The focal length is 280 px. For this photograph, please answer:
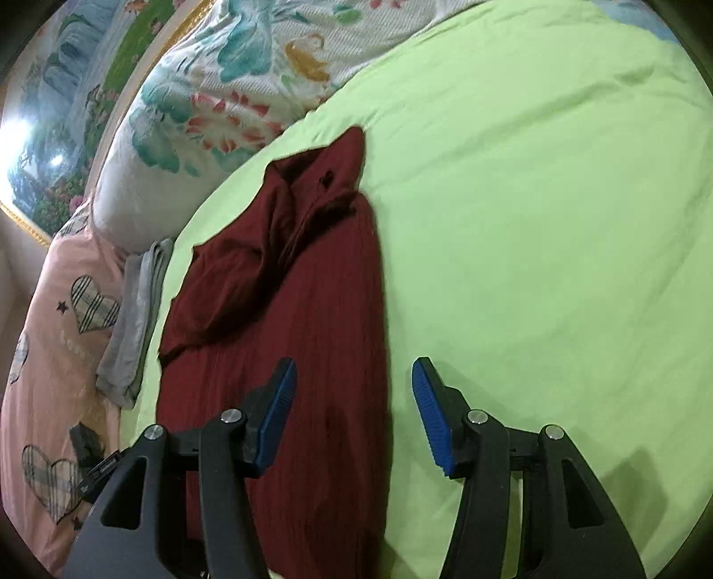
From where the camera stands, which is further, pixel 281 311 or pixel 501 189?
pixel 281 311

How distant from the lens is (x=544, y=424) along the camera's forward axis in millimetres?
74

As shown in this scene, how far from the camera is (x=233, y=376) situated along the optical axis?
251 millimetres

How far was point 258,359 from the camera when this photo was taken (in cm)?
23.4

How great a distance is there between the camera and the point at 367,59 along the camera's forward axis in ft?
1.288

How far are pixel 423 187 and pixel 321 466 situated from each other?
188 millimetres

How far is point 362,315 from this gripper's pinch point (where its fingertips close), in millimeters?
36

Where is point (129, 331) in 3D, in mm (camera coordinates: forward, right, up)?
(605, -650, -104)

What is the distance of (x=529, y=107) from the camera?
147mm

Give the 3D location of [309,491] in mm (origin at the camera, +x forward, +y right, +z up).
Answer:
(112, -22, -98)

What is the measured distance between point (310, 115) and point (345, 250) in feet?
1.373

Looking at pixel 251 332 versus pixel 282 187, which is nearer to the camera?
pixel 251 332

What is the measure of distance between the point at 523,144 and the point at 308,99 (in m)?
0.476

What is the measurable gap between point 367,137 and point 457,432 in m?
0.319

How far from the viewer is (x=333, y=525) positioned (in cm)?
9.5

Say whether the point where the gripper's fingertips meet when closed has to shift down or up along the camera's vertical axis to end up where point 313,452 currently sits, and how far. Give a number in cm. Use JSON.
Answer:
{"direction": "down", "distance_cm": 4.4}

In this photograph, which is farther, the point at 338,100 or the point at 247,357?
the point at 338,100

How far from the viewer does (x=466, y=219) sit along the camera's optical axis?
145 millimetres

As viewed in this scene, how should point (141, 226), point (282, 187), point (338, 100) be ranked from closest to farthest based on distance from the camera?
point (282, 187)
point (338, 100)
point (141, 226)

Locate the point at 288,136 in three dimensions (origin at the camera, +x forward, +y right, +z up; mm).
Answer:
(479, -129, 320)

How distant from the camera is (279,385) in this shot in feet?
0.321

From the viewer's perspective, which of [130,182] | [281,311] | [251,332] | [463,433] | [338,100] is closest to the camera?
[463,433]

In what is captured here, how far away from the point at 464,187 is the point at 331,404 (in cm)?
15.2

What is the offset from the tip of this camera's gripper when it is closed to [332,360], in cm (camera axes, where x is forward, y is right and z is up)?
(2.3, -1.2, 0.0)

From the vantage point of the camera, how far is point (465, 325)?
0.118 meters

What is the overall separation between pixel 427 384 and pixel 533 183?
0.125 metres

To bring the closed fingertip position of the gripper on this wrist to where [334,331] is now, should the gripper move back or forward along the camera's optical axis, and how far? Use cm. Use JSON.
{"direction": "forward", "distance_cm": 3.4}
